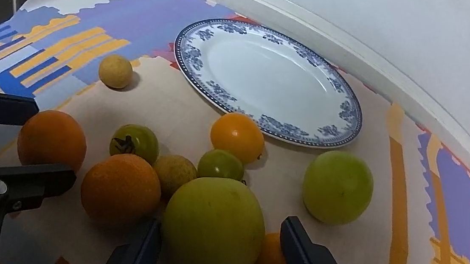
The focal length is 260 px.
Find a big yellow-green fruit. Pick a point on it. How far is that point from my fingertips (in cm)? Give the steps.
Where the fingertips would meet: at (223, 223), depth ≈ 12.9 cm
Big yellow-green fruit: at (213, 222), depth ≈ 10.0 cm
Ahead = object depth - fingertip depth = 10.0 - 12.9 = -2.9 cm
Right of the fingertips ≈ -0.4 cm
Down from the fingertips ≈ -0.9 cm
Straight-line distance = sqrt(ahead^2 + right^2 + down^2) = sqrt((-2.9)^2 + (-0.4)^2 + (-0.9)^2) = 3.1 cm
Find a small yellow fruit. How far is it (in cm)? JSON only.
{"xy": [114, 68], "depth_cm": 18.4}
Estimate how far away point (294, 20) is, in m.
0.333
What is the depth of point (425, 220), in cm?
20.8
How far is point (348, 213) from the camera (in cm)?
14.6
